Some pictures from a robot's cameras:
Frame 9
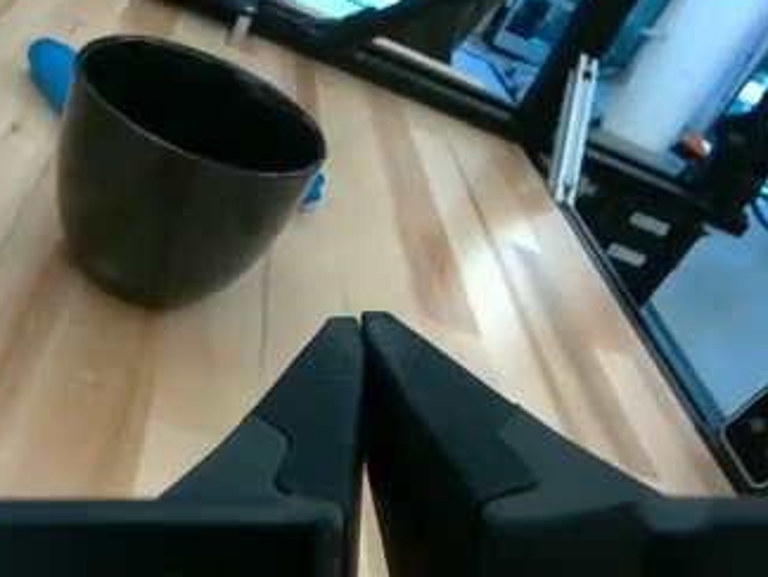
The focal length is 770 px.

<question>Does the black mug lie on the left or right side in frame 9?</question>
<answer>left</answer>
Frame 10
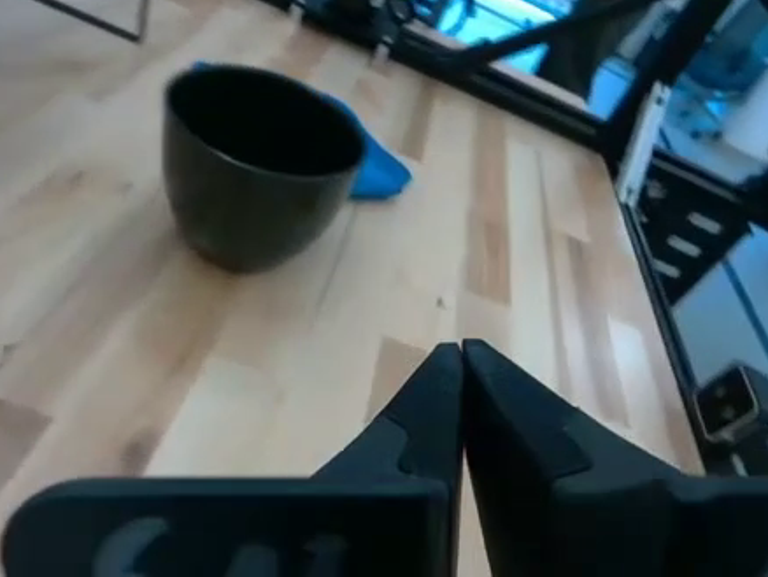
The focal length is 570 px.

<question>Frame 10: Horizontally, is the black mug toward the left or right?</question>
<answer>left</answer>
